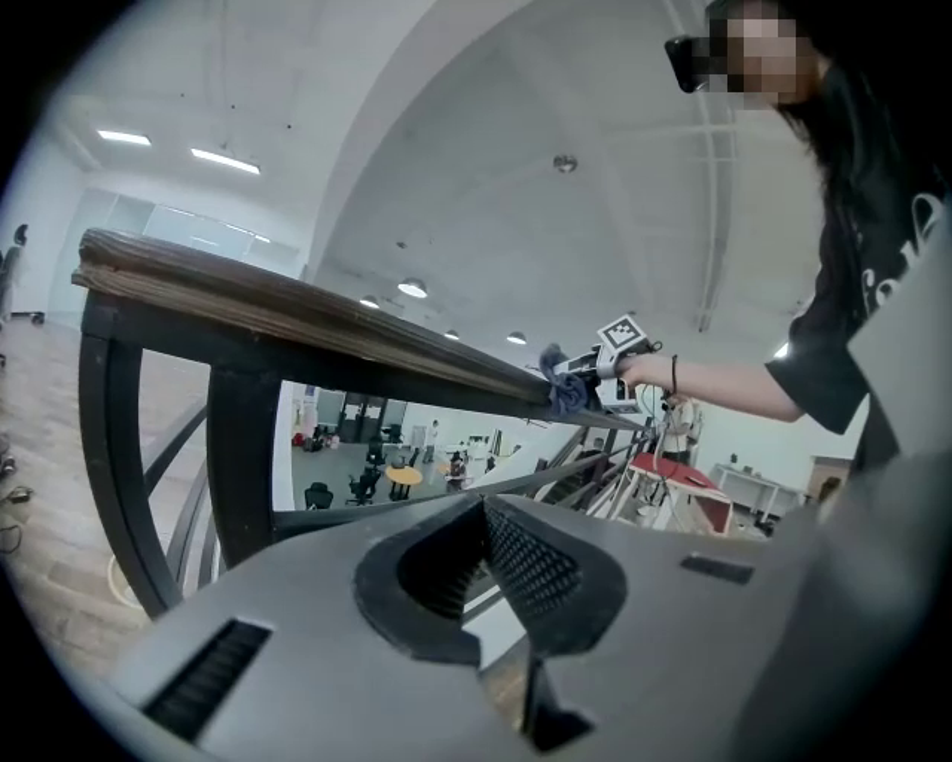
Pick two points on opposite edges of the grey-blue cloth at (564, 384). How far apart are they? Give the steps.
True size ~ 15.3 cm
Edges: (553, 344), (573, 412)
Apparent size = sqrt((573 - 553)**2 + (412 - 344)**2) = 71 px
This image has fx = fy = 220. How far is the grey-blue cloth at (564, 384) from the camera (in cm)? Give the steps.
Depth = focal length * true size / apparent size = 220 * 15.3 / 71 = 47.4 cm
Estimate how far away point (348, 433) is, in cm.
781.2
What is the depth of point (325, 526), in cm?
20.9
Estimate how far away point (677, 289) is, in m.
3.23
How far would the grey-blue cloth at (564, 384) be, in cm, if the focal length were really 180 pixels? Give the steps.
Depth = focal length * true size / apparent size = 180 * 15.3 / 71 = 38.8 cm
